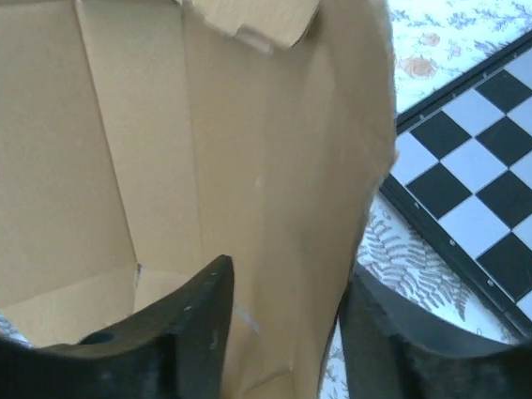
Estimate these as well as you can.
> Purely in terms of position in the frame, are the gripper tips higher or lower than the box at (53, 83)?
lower
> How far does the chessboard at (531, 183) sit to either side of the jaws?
right: 7.1in
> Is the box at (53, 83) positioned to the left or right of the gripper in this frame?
left
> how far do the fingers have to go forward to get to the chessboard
4.9in
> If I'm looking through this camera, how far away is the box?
7.4in
